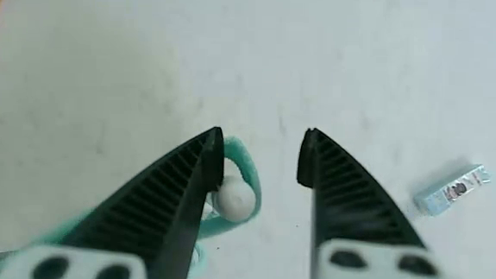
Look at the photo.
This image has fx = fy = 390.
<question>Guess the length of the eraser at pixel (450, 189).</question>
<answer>0.069 m</answer>
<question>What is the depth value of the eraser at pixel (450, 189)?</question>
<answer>0.324 m</answer>
